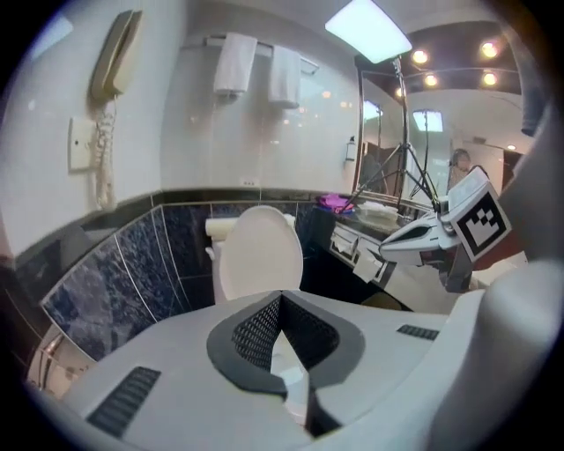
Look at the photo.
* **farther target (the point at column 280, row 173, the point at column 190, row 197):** the point at column 280, row 173
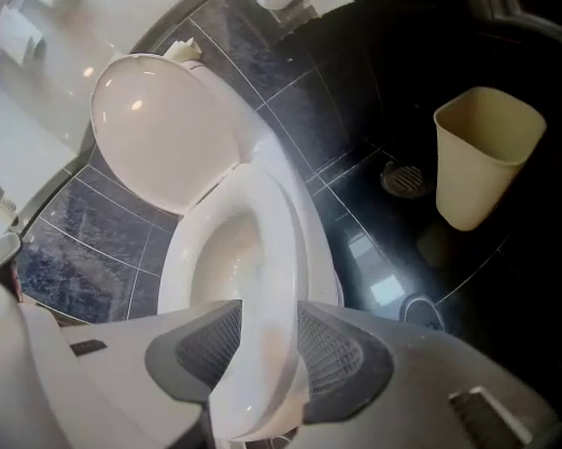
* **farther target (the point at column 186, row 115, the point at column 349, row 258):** the point at column 349, row 258
